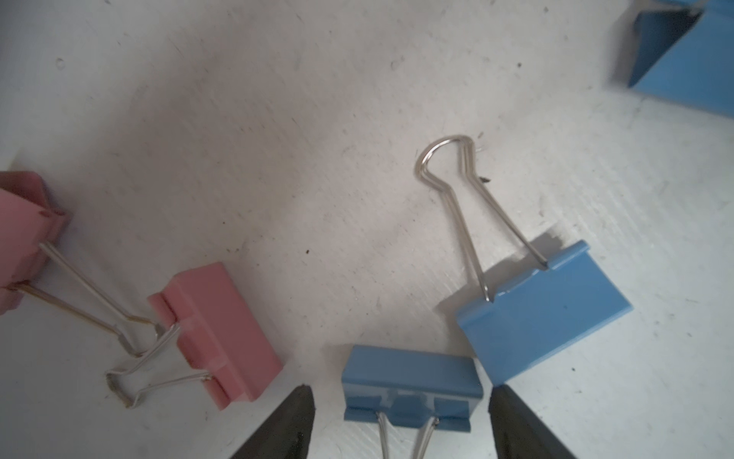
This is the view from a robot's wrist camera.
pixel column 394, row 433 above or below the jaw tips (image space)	Below
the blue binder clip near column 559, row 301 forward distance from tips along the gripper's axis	1 cm
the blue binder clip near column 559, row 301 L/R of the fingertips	Right
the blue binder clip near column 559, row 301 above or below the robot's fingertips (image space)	Above
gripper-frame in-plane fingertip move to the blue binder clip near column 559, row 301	Right: 6 cm; up: 3 cm
